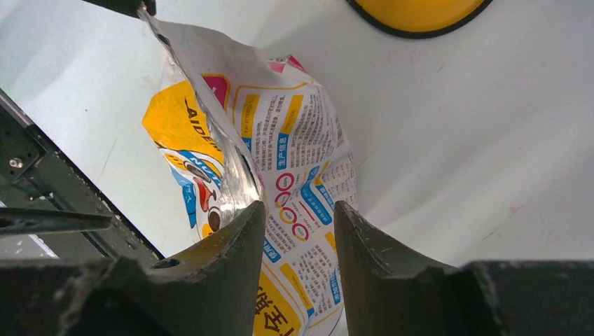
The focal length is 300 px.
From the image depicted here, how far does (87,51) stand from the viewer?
1.300 feet

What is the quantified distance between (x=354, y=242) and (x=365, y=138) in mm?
329

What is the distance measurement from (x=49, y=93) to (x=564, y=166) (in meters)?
0.710

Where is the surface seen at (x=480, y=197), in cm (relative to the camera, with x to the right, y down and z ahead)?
(25.1, 4.1, 41.7)

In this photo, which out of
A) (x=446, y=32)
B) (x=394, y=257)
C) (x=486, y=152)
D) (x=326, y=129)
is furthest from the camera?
(x=486, y=152)

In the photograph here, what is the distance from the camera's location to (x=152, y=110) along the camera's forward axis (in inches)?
7.93

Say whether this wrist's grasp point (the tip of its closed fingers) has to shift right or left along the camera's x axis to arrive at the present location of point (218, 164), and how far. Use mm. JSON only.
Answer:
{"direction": "left", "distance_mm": 54}

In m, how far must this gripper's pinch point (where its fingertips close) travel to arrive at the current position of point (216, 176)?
0.098

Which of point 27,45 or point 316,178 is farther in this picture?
point 27,45

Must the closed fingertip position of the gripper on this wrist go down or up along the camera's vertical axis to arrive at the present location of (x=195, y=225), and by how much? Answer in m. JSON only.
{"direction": "down", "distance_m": 0.036}

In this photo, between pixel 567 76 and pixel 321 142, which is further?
pixel 567 76

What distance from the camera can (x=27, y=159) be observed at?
0.421 metres

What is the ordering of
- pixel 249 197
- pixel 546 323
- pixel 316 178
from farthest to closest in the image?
1. pixel 316 178
2. pixel 249 197
3. pixel 546 323

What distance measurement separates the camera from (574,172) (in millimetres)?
406

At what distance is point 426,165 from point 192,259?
0.390 metres

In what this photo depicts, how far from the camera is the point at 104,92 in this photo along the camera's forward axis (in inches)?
15.98

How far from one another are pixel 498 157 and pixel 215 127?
40.0cm

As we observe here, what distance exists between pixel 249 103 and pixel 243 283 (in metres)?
0.146

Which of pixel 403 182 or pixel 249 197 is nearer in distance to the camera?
pixel 249 197

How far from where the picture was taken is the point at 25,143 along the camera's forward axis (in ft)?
1.365

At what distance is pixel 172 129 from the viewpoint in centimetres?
20.1

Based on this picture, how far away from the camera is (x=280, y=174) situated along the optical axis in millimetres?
257

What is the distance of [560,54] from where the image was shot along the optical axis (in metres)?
0.379

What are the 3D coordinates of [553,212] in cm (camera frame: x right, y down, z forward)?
(35.5, 6.2, 41.8)

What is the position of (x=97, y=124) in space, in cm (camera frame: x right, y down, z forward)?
(-28.1, -6.1, 41.5)

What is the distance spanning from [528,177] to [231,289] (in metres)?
0.471

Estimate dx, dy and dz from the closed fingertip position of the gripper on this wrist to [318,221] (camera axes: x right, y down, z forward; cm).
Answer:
(1.9, 3.2, 13.5)
